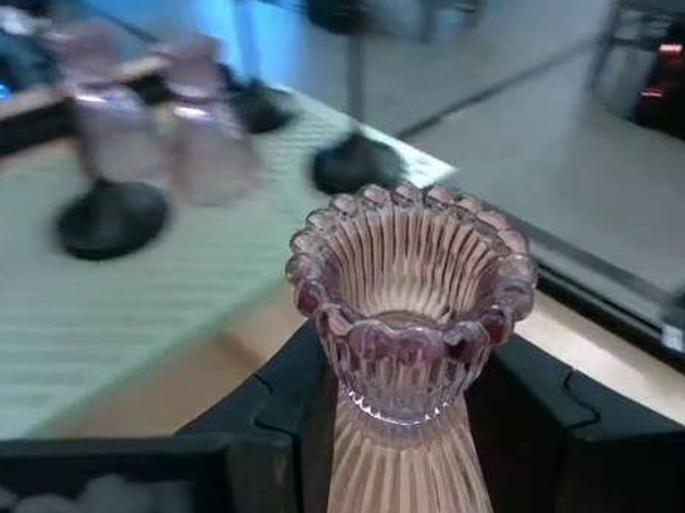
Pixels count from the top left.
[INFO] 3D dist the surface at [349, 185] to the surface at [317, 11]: 348 cm.
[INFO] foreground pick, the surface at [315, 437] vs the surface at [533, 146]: The surface at [315, 437].
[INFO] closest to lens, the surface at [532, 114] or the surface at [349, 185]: The surface at [349, 185].
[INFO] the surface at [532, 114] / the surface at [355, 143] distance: 247 cm.
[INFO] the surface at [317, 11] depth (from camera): 337 cm.
